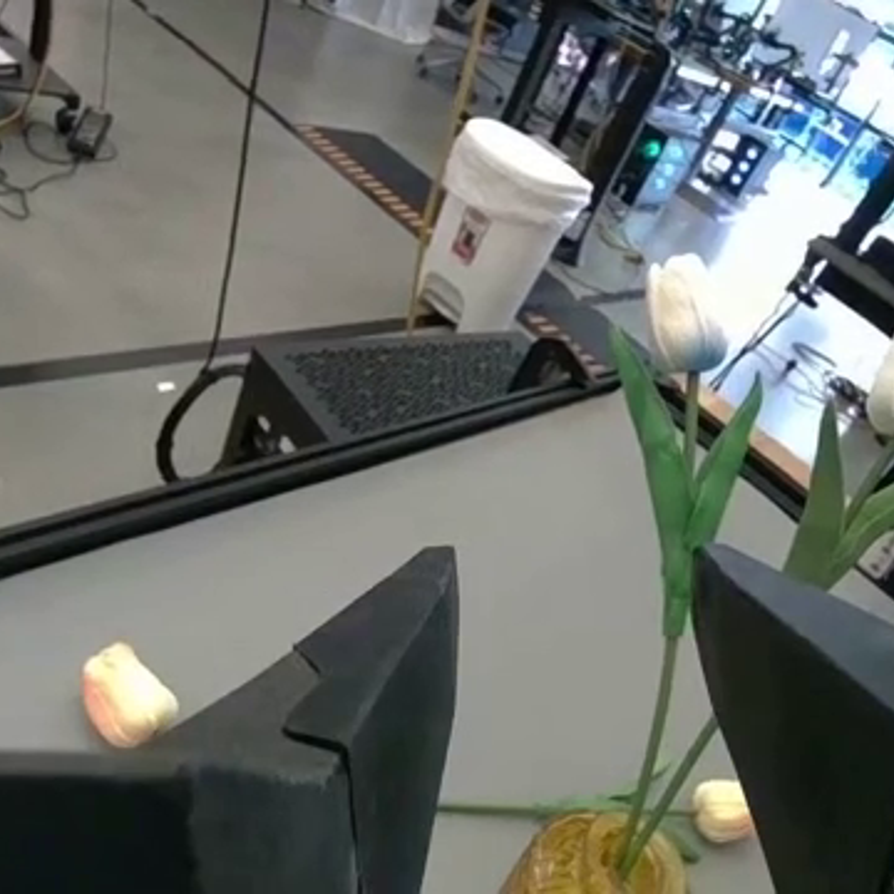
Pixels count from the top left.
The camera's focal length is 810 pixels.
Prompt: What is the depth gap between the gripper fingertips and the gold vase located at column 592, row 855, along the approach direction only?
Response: Roughly 15.3 cm

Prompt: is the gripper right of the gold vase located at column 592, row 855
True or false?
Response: False

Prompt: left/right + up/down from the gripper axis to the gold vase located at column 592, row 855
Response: Right: 2.7 cm and down: 20.8 cm

